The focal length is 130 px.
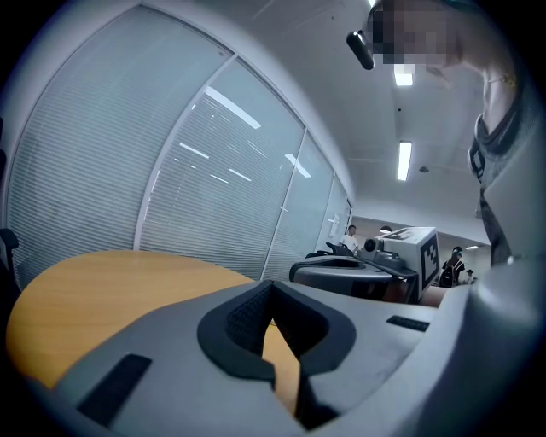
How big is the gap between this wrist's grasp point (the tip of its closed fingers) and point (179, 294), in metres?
0.513

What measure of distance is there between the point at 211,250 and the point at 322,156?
1865 mm

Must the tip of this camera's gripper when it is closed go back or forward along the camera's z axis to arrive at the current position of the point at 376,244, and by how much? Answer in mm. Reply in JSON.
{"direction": "forward", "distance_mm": 37}

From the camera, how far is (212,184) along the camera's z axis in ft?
2.679

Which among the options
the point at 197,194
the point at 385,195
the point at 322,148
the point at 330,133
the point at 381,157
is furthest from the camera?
the point at 385,195

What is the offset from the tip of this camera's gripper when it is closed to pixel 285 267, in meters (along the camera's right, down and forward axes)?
(0.163, 0.555, 1.442)

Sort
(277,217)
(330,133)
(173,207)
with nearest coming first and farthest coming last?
(173,207) → (277,217) → (330,133)

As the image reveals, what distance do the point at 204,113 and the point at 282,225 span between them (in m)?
1.201

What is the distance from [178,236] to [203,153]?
565mm

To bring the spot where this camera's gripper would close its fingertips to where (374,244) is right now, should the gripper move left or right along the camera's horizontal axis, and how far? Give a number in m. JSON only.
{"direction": "right", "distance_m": 0.134}

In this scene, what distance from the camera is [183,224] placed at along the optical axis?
2.412 ft

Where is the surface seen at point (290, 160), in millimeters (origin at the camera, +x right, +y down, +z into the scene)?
(199, -618, 1293)

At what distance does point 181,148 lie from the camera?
63.0cm

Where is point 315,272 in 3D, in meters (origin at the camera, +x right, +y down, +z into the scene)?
(0.040, 0.050, 0.111)

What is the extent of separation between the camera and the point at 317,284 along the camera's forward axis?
10.8cm

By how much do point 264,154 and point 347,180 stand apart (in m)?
2.395

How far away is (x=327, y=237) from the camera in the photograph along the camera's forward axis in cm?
232.8

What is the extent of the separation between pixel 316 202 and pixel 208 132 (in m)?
1.577

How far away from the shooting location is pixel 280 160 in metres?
1.193

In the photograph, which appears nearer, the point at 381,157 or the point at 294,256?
the point at 294,256

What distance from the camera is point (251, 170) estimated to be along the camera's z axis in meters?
1.003

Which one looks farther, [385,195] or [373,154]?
[385,195]

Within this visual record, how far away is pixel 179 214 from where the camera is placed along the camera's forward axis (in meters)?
0.708

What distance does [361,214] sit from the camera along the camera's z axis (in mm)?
3180

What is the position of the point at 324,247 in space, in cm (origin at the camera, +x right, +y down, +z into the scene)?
(100.5, 55.0, 232.0)

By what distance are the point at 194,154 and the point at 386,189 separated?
4.219m

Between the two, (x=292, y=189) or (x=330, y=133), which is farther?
(x=330, y=133)
